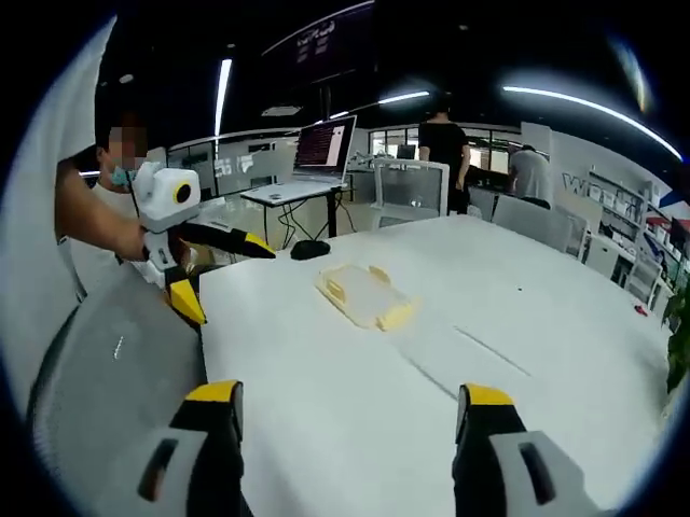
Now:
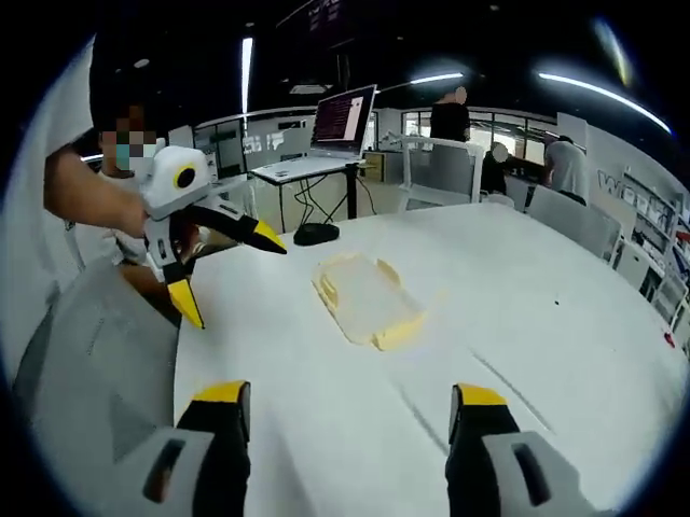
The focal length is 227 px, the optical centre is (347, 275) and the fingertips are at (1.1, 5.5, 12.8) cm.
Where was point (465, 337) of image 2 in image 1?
[450, 319]
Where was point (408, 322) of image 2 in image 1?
[402, 309]
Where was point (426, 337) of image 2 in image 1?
[419, 320]
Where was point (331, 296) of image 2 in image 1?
[337, 294]
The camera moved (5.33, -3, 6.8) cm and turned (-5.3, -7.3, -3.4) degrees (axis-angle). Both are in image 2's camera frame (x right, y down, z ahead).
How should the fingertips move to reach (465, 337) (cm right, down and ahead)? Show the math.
Same point in image 1: (450, 319)
Lens distortion: too large to triangulate
Depth by eye ≈ 25.3 cm
Right of the camera ≈ 14.9 cm
Down from the camera ≈ 7.9 cm
Offset = (right, down, depth) − fingertips = (14.9, 7.9, 25.3) − (1.1, 5.5, 12.8) = (13.8, 2.4, 12.5) cm
Between the fingers? no
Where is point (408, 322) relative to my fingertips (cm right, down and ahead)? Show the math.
Same point in image 1: (402, 309)
Lens distortion: small
Corrected for the turn = (402, 309) rotated by (5.3, 7.3, 3.4) degrees = (431, 293)
Shift in y = 293 − 322 = -29 px
Pixels from centre = 293 − 275 = 18 px
Depth = (focal length × move down − pixels from centre × move ahead) / shift = (227 × (-3) − 18 × 6.8) / (-29) = (-681 − 122.4) / (-29) = -803.4 / (-29) = 27.7 cm
Right of the camera ≈ 7.7 cm
Down from the camera ≈ 6.0 cm
Offset = (right, down, depth) − fingertips = (7.7, 6.0, 27.7) − (1.1, 5.5, 12.8) = (6.6, 0.5, 14.9) cm
Between the fingers? no
